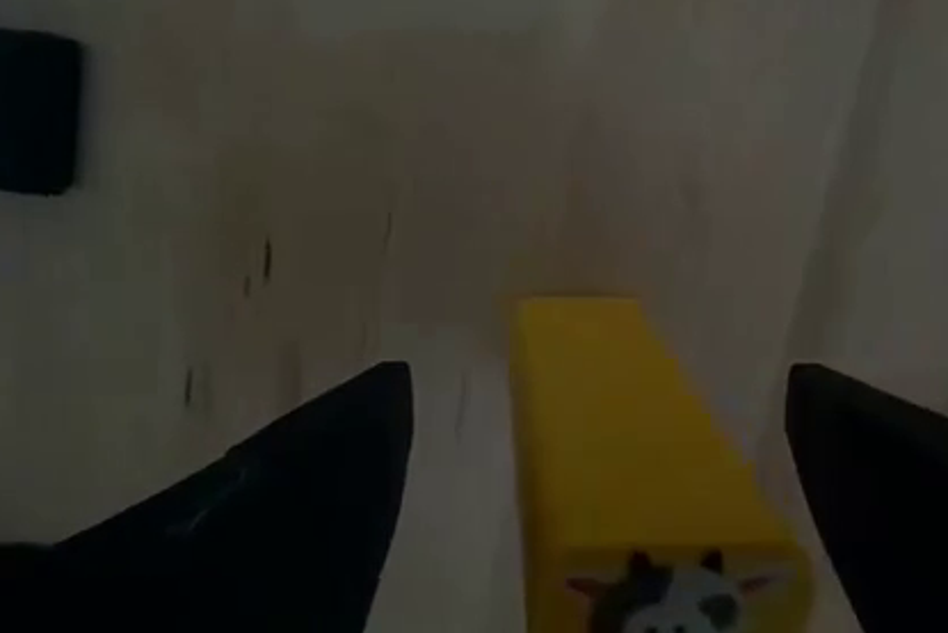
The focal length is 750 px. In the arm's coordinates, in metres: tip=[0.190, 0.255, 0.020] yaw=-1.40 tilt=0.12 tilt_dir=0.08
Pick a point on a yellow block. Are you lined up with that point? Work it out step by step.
Yellow block: at (643, 453)
Going straight down, the gripper lands at: (605, 388)
Gap right in the image: about 0.001 m
Gap up in the image: about 0.006 m, ignoring height (the point only appears below the landing spot because of the viewpoint)
Image right, in the arm's axes = (cos(yaw), sin(yaw)) = (cos(-1.40), sin(-1.40)) = (0.170, -0.985)
Image up, in the arm's axes = (-sin(yaw), cos(yaw)) = (0.985, 0.170)
Move = gap right * image right + gap up * image up = 0.001 * (0.170, -0.985) + 0.006 * (0.985, 0.170) = (0.006, 0.000) m
New position = tip + move = (0.190, 0.255) + (0.006, 0.000) = (0.196, 0.255) m
Length of the move = sqrt(0.006^2 + 0.000^2) = 0.006 m
Lined up (within 0.02 m)? 0.006 < 0.02, so yes
